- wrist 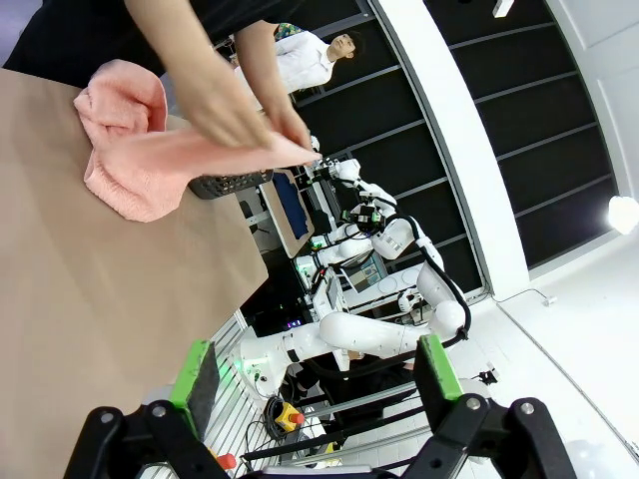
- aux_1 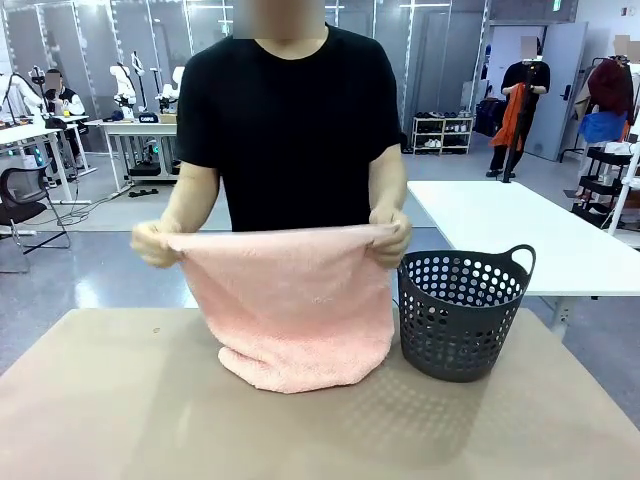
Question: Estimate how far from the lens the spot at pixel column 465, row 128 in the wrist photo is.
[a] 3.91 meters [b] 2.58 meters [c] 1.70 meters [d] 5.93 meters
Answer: [a] 3.91 meters

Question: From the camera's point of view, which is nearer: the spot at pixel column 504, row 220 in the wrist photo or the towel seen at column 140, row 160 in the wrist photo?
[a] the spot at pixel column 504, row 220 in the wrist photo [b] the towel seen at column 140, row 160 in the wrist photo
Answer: [b] the towel seen at column 140, row 160 in the wrist photo

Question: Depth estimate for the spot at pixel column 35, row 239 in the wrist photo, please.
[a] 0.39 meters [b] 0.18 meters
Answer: [a] 0.39 meters

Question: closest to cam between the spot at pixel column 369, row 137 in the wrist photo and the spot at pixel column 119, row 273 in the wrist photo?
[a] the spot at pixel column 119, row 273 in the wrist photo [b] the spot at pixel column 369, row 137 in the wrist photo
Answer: [a] the spot at pixel column 119, row 273 in the wrist photo

